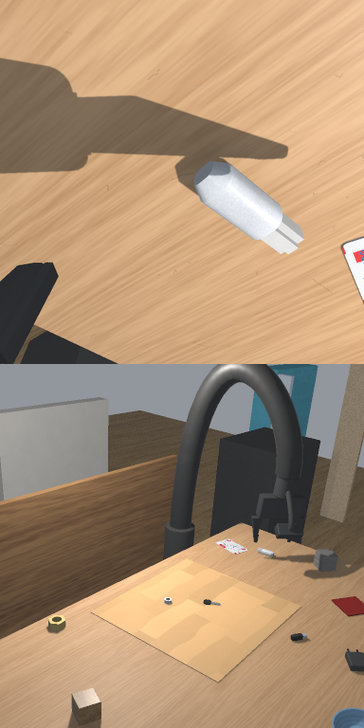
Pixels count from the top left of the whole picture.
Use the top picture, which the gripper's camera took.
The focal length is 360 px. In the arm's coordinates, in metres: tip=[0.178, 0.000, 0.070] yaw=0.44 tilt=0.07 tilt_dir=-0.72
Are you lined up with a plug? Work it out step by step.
Plug: at (246, 206)
Going straight down, the gripper lands at: (232, 181)
Gap right in the picture: about 0.004 m
Gap up in the picture: about -0.010 m
Picture right, in the arm's axes = (cos(yaw), sin(yaw)) = (cos(0.44), sin(0.44)) = (0.905, 0.426)
Picture up, in the arm's axes = (-sin(yaw), cos(yaw)) = (-0.426, 0.905)
Move = gap right * picture right + gap up * picture up = 0.004 * (0.905, 0.426) + (-0.010) * (-0.426, 0.905) = (0.008, -0.007) m
Target = tip + move = (0.178, 0.000) + (0.008, -0.007) = (0.186, -0.007) m
Distance to move = sqrt(0.008^2 + (-0.007)^2) = 0.011 m
Lined up (within 0.02 m)? 0.011 < 0.02, so yes
